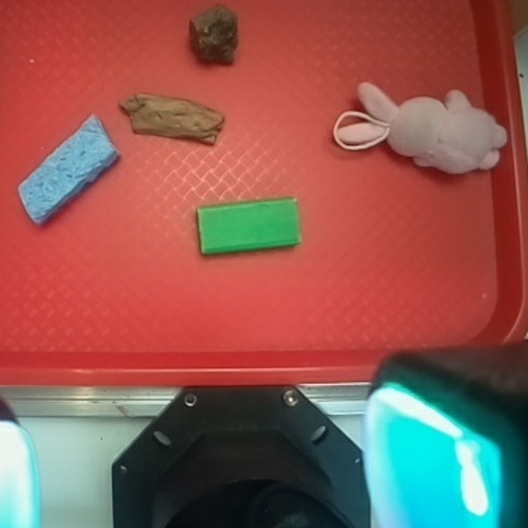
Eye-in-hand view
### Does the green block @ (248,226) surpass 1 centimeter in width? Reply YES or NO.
YES

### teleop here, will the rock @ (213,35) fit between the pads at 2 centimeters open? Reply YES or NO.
NO

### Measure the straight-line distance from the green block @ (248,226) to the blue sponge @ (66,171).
11.7 centimeters

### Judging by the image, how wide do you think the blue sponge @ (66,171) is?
3.1 centimeters

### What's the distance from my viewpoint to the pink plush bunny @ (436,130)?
28.1 centimeters

